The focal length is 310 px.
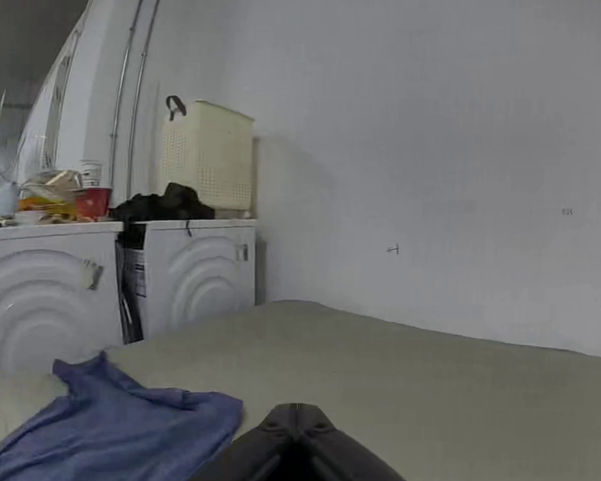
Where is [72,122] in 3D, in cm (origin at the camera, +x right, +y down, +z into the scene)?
(-147.7, -81.7, 156.1)

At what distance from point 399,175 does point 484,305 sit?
57.9 centimetres

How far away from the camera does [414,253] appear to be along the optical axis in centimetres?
109.8

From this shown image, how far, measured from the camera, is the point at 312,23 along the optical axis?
4.377ft

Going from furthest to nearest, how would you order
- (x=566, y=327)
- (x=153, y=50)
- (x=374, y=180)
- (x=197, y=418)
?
(x=153, y=50), (x=374, y=180), (x=566, y=327), (x=197, y=418)

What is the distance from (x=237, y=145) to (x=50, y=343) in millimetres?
1078

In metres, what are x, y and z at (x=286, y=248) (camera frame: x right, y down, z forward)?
(-0.065, 0.037, 1.436)

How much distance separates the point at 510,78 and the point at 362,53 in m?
0.631

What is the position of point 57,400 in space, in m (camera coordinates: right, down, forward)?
(-0.456, 0.283, 0.395)

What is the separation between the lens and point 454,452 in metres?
0.360

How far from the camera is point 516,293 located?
0.880 metres

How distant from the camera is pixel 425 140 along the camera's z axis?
1.065 metres

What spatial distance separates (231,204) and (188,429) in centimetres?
104.6

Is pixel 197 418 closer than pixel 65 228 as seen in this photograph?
Yes

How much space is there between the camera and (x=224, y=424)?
1.387 feet

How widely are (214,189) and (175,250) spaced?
35.7 cm

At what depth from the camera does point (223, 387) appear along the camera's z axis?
56.4cm

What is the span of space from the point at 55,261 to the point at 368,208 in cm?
109.5

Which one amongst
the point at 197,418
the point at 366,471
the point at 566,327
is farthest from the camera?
the point at 566,327

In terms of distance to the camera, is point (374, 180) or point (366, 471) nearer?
point (366, 471)

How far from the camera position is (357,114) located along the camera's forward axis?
122.0 centimetres

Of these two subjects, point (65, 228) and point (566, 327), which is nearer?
point (65, 228)

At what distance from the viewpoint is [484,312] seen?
94.2 centimetres
